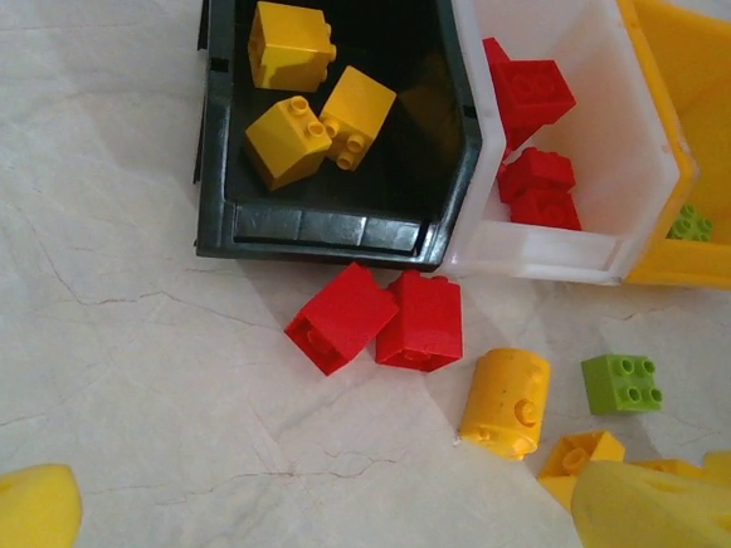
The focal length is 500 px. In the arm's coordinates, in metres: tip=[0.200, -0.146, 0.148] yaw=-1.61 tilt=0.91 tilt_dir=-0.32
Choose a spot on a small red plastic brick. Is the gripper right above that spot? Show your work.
Small red plastic brick: pixel (346, 314)
Spot straight below the gripper: (218, 504)
Gap right in the picture ≈ 0.047 m
Gap up in the picture ≈ 0.078 m
Picture right, in the arm's axes = (cos(yaw), sin(yaw)) = (cos(-1.61), sin(-1.61)) = (-0.039, -0.999)
Picture up, in the arm's axes = (-sin(yaw), cos(yaw)) = (0.999, -0.039)
Move = gap right × picture right + gap up × picture up = 0.047 × (-0.039, -0.999) + 0.078 × (0.999, -0.039) = (0.076, -0.050) m
Goal = tip + move = (0.200, -0.146) + (0.076, -0.050) = (0.276, -0.196) m
Length of the move = √(0.076² + (-0.050)²) = 0.091 m
Lined up (within 0.02 m)? 0.091 ≥ 0.02, so no
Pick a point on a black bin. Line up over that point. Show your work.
Black bin: pixel (413, 49)
Spot straight below the gripper: (218, 504)
Gap right in the picture ≈ 0.078 m
Gap up in the picture ≈ 0.225 m
Picture right, in the arm's axes = (cos(yaw), sin(yaw)) = (cos(-1.61), sin(-1.61)) = (-0.039, -0.999)
Picture up, in the arm's axes = (-sin(yaw), cos(yaw)) = (0.999, -0.039)
Move = gap right × picture right + gap up × picture up = 0.078 × (-0.039, -0.999) + 0.225 × (0.999, -0.039) = (0.222, -0.087) m
Goal = tip + move = (0.200, -0.146) + (0.222, -0.087) = (0.422, -0.233) m
Length of the move = √(0.222² + (-0.087)²) = 0.238 m
Already lined up (within 0.02 m)? 0.238 ≥ 0.02, so no
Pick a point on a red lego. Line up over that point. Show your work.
Red lego: pixel (539, 169)
Spot straight below the gripper: (218, 504)
Gap right in the picture ≈ 0.169 m
Gap up in the picture ≈ 0.183 m
Picture right, in the arm's axes = (cos(yaw), sin(yaw)) = (cos(-1.61), sin(-1.61)) = (-0.039, -0.999)
Picture up, in the arm's axes = (-sin(yaw), cos(yaw)) = (0.999, -0.039)
Move = gap right × picture right + gap up × picture up = 0.169 × (-0.039, -0.999) + 0.183 × (0.999, -0.039) = (0.176, -0.176) m
Goal = tip + move = (0.200, -0.146) + (0.176, -0.176) = (0.376, -0.322) m
Length of the move = √(0.176² + (-0.176)²) = 0.249 m
Already lined up (within 0.02 m)? 0.249 ≥ 0.02, so no
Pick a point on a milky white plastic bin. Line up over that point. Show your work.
Milky white plastic bin: pixel (612, 137)
Spot straight below the gripper: (218, 504)
Gap right in the picture ≈ 0.204 m
Gap up in the picture ≈ 0.195 m
Picture right, in the arm's axes = (cos(yaw), sin(yaw)) = (cos(-1.61), sin(-1.61)) = (-0.039, -0.999)
Picture up, in the arm's axes = (-sin(yaw), cos(yaw)) = (0.999, -0.039)
Move = gap right × picture right + gap up × picture up = 0.204 × (-0.039, -0.999) + 0.195 × (0.999, -0.039) = (0.187, -0.211) m
Goal = tip + move = (0.200, -0.146) + (0.187, -0.211) = (0.387, -0.357) m
Length of the move = √(0.187² + (-0.211)²) = 0.282 m
Already lined up (within 0.02 m)? 0.282 ≥ 0.02, so no
